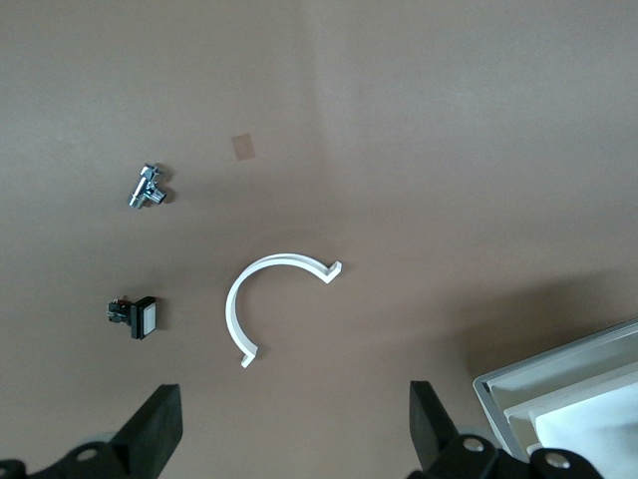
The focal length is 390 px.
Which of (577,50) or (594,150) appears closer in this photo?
(577,50)

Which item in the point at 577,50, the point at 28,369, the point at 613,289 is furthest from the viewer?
the point at 28,369

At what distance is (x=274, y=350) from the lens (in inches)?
21.65

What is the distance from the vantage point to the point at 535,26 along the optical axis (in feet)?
1.42

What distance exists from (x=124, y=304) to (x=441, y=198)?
448mm

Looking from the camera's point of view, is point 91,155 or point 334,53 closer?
point 334,53

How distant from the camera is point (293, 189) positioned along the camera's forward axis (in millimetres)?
488

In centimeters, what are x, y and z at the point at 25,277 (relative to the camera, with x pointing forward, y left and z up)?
(52.7, 40.9, -4.7)

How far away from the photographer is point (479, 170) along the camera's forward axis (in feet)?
1.56

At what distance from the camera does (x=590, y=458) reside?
0.40m

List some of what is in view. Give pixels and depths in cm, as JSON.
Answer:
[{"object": "white curved clip", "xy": [244, 277], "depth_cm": 50.6}]

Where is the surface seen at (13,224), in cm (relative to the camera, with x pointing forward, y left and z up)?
(50.7, 40.9, 2.6)

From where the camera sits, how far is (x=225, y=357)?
555 millimetres

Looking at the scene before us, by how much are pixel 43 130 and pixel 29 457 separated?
20.03 inches

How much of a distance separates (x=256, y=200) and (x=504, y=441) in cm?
41.7

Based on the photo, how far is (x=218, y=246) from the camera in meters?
0.51

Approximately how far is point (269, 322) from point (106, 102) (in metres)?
0.35

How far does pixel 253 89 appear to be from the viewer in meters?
0.46
